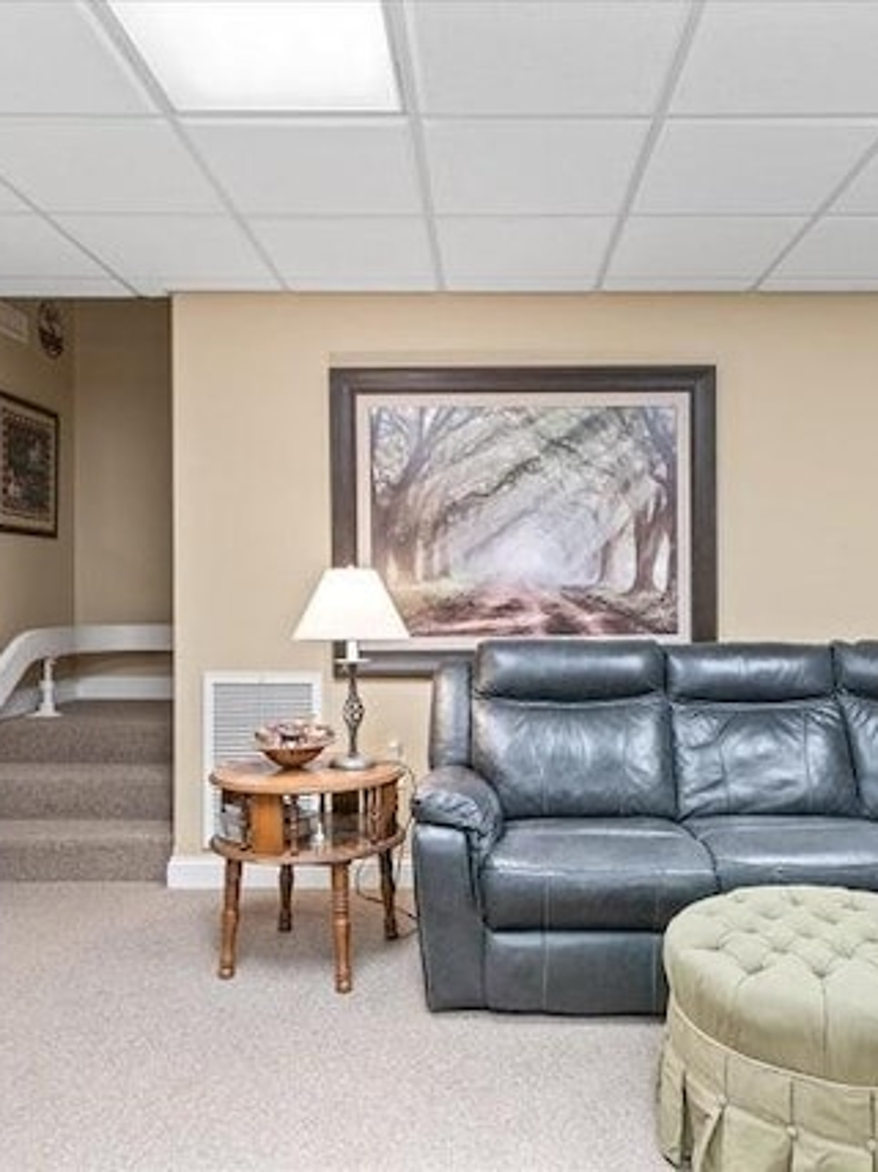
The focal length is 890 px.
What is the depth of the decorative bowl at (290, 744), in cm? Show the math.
Endpoints: (255, 742), (335, 738)
Actual size ≈ 26.7 cm
Size in the image = √((335 − 255)² + (742 − 738)²) = 80 px
Depth = focal length × actual size / size in the image = 890 × 26.7 / 80 = 297.0 cm
